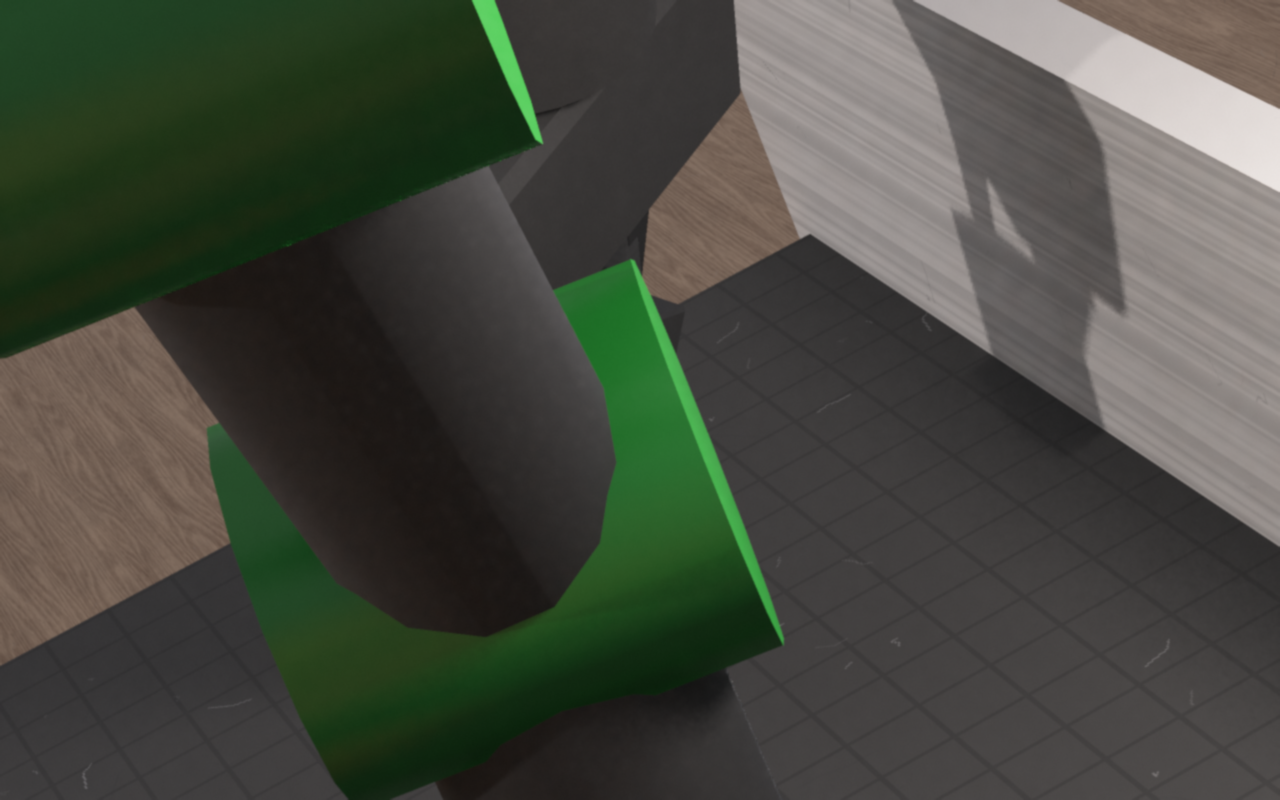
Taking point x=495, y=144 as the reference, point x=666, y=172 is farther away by 43.9 cm.
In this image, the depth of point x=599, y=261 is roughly 96.7 cm.
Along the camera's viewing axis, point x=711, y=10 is 97.9 cm out.
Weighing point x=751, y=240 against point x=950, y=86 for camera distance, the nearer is point x=950, y=86.
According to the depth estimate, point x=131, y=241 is 53.7 cm from the camera.
